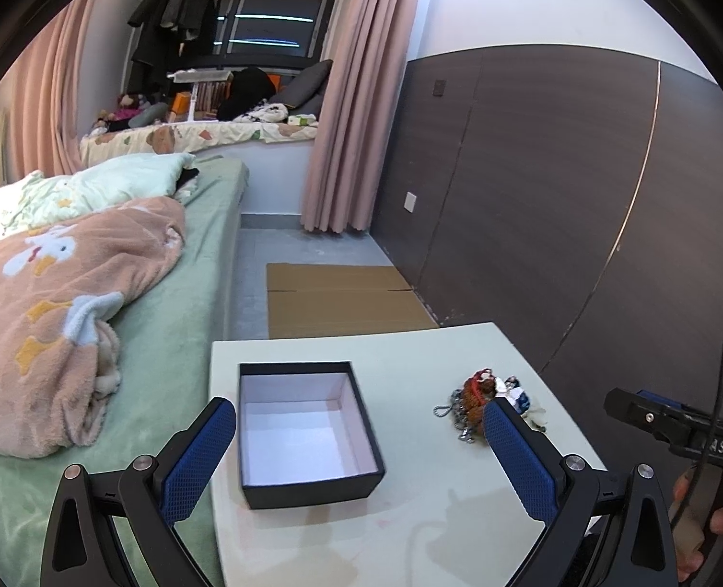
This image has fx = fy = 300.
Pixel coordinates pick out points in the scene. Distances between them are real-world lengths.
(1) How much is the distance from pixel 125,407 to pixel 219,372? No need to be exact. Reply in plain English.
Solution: About 12 cm, straight-line.
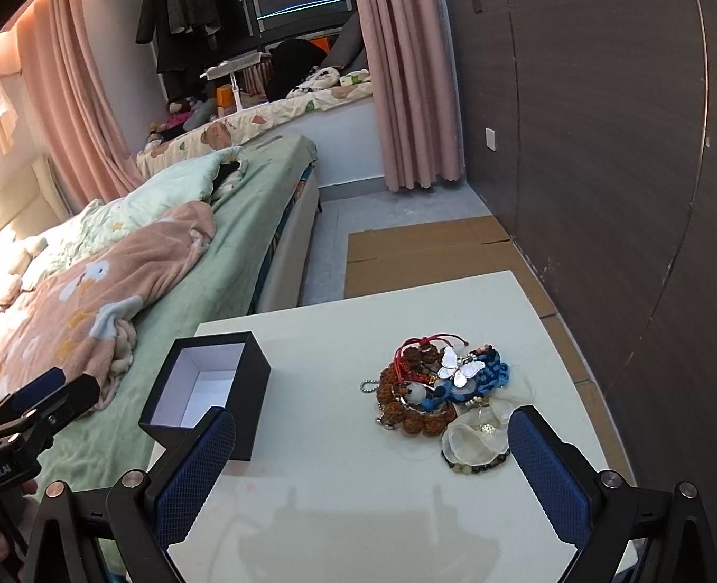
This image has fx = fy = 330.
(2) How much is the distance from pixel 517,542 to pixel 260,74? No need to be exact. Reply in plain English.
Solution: About 268 cm, straight-line.
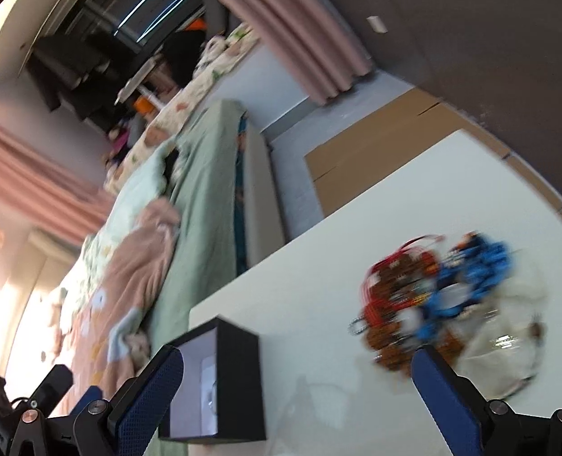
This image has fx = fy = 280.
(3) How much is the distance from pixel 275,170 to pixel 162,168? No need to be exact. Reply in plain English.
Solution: About 72 cm, straight-line.
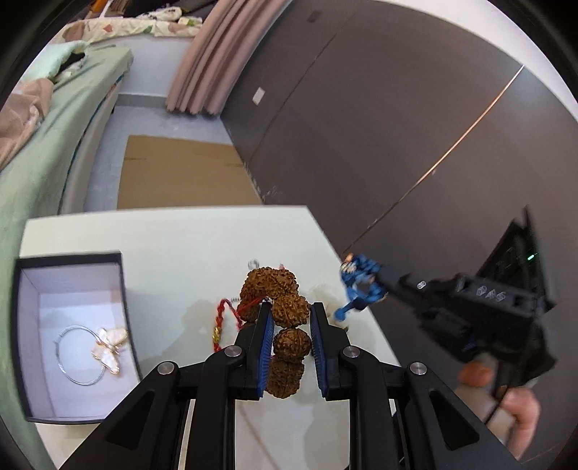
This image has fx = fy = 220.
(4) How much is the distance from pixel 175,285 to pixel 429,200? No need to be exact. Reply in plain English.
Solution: About 63 cm, straight-line.
